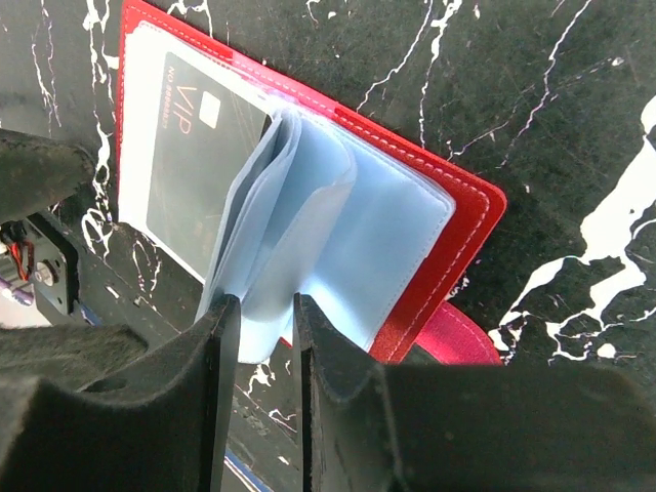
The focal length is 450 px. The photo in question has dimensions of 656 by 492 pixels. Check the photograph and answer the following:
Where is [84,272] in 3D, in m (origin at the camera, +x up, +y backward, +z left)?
(-0.018, -0.289, 0.167)

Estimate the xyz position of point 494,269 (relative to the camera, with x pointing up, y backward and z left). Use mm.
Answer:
(-7, -137, -49)

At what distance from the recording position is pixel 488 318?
0.145 metres

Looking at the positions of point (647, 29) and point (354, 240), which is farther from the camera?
point (354, 240)

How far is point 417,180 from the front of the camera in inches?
5.10

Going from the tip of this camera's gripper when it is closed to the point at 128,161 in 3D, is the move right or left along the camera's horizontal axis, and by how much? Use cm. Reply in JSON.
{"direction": "left", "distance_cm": 6.9}

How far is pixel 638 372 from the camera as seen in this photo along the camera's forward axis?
0.420ft

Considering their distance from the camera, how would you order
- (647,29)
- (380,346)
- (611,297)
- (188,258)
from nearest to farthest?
1. (647,29)
2. (611,297)
3. (380,346)
4. (188,258)

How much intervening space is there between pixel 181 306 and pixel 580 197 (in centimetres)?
19.2

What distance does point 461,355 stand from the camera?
152mm

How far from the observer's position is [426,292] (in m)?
0.147

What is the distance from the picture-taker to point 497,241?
13.4 cm

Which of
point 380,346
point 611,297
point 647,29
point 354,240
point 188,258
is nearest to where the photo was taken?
point 647,29

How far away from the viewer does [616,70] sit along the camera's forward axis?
4.11 inches

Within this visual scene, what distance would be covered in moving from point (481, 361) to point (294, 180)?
0.273 ft

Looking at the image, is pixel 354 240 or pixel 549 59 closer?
pixel 549 59

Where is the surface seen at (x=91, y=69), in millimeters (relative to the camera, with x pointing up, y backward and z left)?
(83, -198, 111)

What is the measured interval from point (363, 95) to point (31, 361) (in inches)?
4.39

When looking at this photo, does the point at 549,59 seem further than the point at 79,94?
No

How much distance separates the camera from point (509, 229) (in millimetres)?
130

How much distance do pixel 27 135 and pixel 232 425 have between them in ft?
0.656

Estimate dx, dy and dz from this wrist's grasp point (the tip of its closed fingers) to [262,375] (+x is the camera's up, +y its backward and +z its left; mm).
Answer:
(-46, -74, 11)

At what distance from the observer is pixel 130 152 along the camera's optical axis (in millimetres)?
191

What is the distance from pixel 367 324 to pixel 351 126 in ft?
0.219

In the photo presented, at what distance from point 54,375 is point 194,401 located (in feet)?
0.116

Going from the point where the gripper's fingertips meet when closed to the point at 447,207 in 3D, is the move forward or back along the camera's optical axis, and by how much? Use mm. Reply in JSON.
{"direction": "back", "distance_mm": 21}

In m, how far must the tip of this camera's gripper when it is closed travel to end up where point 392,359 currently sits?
0.054
